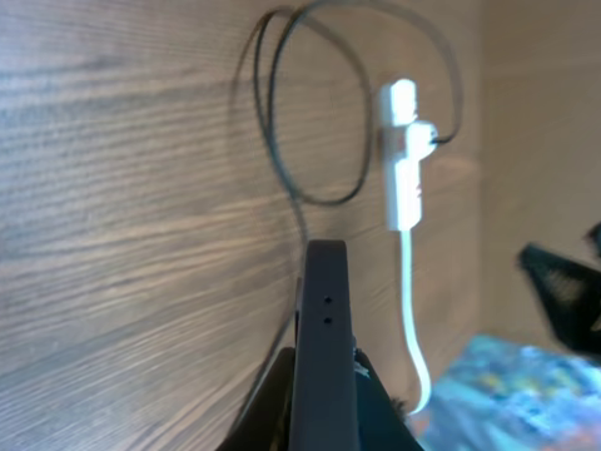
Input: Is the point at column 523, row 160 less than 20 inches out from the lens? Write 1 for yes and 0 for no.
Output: 0
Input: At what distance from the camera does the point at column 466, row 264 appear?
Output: 33.6 inches
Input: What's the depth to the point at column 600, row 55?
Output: 27.1 inches
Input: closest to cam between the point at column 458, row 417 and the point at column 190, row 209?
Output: the point at column 190, row 209
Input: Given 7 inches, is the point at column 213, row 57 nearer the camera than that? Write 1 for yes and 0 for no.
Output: 0
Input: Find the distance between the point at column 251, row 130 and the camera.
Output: 15.5 inches
